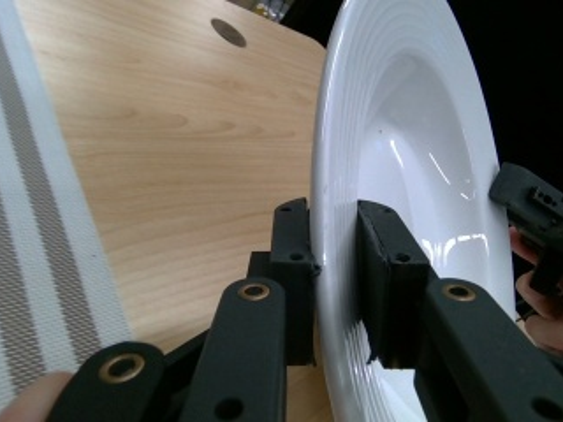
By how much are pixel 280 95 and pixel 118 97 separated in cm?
21.1

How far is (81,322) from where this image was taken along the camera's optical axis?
0.176 metres

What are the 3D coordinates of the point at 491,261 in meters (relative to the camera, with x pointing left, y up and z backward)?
(-0.126, -0.030, -0.222)

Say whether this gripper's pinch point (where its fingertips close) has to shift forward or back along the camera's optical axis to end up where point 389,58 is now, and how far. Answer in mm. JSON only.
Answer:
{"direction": "forward", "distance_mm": 46}

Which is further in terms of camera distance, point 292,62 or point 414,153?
point 292,62

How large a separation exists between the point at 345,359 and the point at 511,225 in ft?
0.732

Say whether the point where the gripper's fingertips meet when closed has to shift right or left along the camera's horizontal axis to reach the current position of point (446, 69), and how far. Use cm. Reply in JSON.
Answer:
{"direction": "right", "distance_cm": 7.1}

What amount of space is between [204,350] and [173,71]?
13.05 inches

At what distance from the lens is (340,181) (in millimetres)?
91

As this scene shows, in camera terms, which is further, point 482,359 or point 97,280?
point 97,280

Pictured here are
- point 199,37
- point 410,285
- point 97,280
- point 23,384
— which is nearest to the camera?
point 410,285

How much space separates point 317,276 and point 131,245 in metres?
0.162

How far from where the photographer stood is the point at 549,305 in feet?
0.791

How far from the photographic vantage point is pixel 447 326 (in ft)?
0.196

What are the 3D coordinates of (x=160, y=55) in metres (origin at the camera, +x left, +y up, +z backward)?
(0.107, 0.139, -0.346)

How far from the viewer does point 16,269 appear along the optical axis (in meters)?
0.173

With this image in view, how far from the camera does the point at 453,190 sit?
0.216m

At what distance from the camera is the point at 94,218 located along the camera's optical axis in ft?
0.692

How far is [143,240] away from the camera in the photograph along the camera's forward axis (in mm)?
221

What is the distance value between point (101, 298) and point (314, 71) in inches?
18.68

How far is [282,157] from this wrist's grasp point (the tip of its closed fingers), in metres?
0.262

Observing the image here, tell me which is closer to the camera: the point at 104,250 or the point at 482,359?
the point at 482,359

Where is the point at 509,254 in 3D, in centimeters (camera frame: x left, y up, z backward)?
(-14.0, -2.6, -22.7)

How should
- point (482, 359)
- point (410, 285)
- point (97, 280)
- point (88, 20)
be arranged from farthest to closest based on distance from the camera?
point (88, 20) > point (97, 280) > point (410, 285) > point (482, 359)

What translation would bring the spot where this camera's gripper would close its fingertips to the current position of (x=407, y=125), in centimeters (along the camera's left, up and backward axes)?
(-5.1, 5.2, -8.3)

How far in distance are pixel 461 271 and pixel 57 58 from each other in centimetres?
29.7

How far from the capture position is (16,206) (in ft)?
0.623
